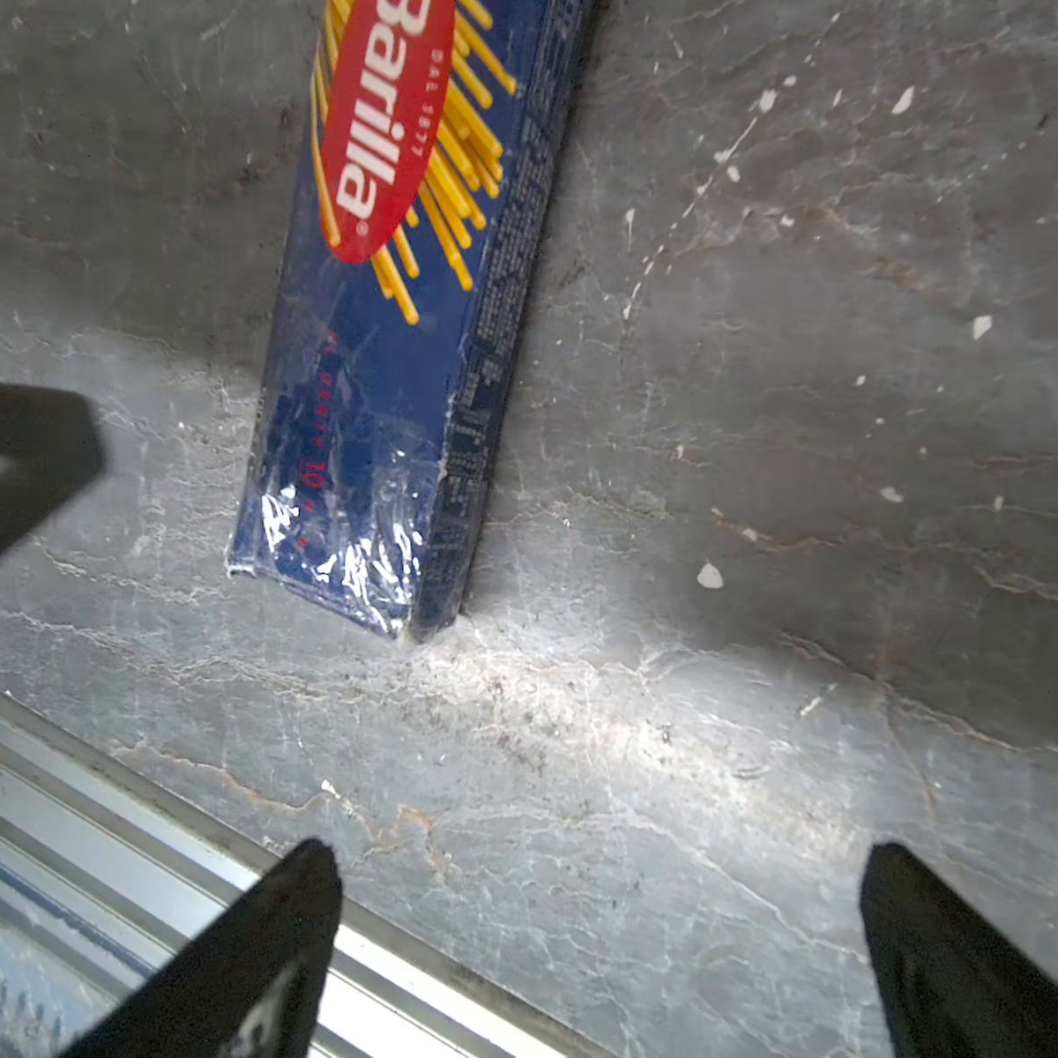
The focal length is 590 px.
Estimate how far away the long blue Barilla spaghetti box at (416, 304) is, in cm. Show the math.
Real size ≈ 7.1 cm
Edges: (280, 278), (518, 324)
Apparent size = √((518 − 280)² + (324 − 278)²) = 242 px
Distance from the camera = focal length × real size / apparent size = 590 × 7.1 / 242 = 17.3 cm
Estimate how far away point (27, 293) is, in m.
0.248
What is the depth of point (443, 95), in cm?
16.2
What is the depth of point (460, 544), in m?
0.188
